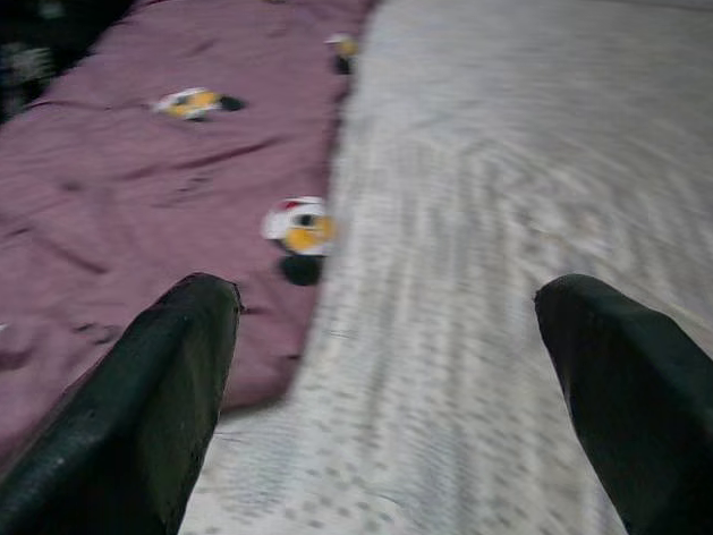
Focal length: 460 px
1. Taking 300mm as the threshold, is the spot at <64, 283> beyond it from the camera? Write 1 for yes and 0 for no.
1
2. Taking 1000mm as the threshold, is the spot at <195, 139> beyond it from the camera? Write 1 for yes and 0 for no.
0
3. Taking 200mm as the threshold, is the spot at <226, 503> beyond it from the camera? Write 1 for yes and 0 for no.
1
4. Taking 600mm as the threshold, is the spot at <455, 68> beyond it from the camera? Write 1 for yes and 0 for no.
1
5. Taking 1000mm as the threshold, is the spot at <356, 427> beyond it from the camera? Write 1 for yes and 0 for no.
0
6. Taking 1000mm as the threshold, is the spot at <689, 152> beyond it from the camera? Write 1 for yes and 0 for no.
0
